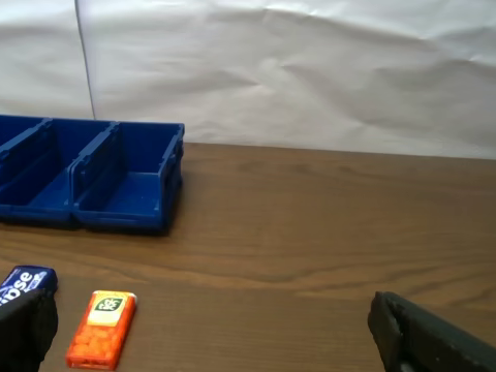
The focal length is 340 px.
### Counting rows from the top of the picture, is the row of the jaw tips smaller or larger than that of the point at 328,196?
Larger

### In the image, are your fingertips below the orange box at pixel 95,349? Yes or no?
No

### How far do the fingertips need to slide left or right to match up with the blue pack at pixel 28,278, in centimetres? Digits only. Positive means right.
-16.9

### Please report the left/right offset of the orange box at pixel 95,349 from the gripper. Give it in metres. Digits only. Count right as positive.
-0.092

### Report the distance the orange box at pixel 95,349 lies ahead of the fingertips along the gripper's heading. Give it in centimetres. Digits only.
9.0

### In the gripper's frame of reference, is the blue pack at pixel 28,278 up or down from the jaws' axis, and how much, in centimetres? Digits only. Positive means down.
13.6

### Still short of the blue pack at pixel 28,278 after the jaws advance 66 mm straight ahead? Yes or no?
Yes

